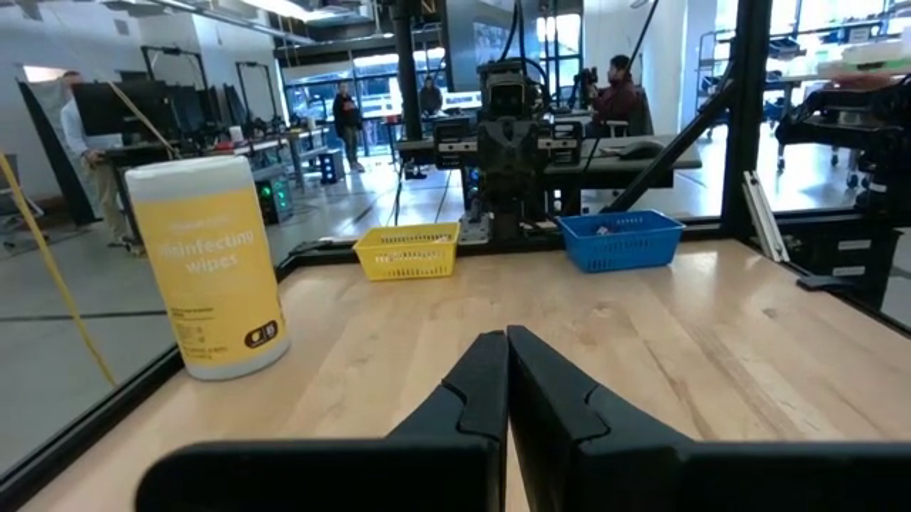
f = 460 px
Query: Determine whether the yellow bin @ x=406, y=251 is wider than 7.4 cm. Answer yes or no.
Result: yes
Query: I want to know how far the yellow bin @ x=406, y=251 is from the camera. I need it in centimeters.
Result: 67.3 cm
